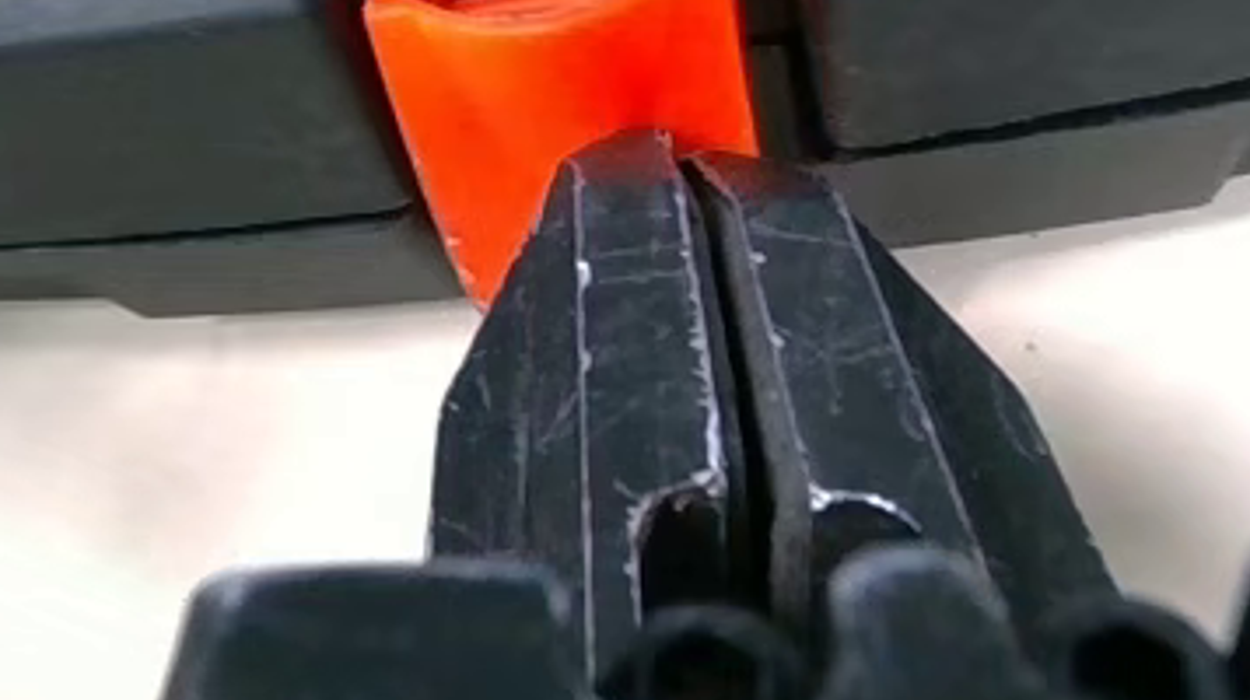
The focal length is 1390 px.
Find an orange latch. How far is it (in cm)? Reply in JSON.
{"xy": [547, 71], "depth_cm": 10.4}
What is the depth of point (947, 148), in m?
0.119
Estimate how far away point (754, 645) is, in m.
0.064
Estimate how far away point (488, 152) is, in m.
0.112
